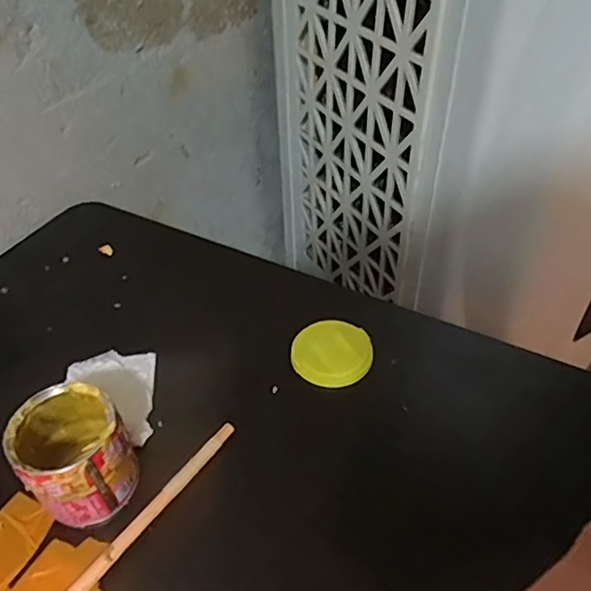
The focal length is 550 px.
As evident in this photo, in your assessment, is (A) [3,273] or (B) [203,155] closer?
(A) [3,273]

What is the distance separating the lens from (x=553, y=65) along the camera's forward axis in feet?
1.67

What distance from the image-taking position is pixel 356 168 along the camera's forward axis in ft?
2.37

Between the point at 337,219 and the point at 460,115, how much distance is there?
301 mm

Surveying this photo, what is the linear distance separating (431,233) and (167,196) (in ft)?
1.23

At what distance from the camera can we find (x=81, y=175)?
0.65 metres

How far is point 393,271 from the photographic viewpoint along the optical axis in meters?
0.75

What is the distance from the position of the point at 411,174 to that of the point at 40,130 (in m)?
0.41

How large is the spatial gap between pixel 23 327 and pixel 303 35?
0.48 metres

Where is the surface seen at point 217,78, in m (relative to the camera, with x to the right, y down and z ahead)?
(-0.113, -0.315, 0.806)

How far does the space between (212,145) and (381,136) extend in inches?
12.05

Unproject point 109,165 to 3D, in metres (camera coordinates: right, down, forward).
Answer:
(-0.229, -0.160, 0.683)

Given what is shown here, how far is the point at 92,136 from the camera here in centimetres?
64.8

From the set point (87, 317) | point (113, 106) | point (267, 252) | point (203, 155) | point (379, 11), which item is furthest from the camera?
point (267, 252)

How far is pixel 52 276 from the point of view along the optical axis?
539 millimetres

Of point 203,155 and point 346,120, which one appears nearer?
point 346,120

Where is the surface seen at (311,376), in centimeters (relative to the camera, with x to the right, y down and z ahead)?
(1.2, 6.4, 44.1)

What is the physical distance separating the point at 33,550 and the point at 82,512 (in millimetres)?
42

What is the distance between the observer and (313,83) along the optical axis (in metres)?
0.73

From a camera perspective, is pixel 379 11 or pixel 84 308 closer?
pixel 84 308

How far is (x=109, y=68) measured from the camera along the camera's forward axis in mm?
638

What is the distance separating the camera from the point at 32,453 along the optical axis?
0.36 meters

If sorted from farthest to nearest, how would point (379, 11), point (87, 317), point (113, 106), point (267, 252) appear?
1. point (267, 252)
2. point (113, 106)
3. point (379, 11)
4. point (87, 317)
